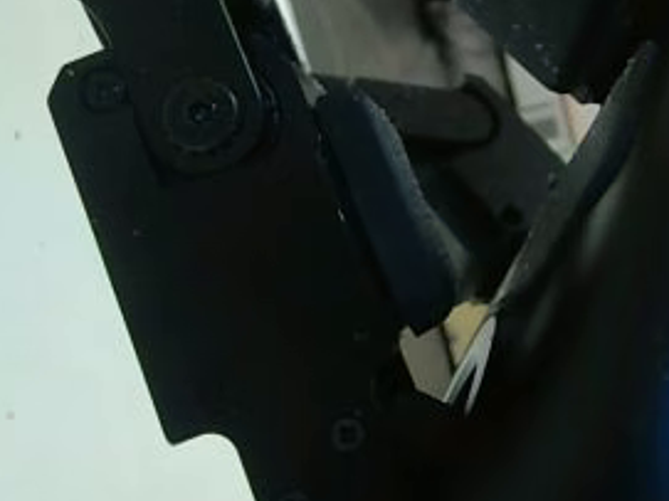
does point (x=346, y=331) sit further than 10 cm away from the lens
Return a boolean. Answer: False
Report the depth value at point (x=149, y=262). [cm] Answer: About 7.8 cm
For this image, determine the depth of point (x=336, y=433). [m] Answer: About 0.073 m
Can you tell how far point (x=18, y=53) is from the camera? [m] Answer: About 0.329 m
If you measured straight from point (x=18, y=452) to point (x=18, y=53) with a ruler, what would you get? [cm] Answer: About 15.9 cm
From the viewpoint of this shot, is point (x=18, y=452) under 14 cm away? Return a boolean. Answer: False
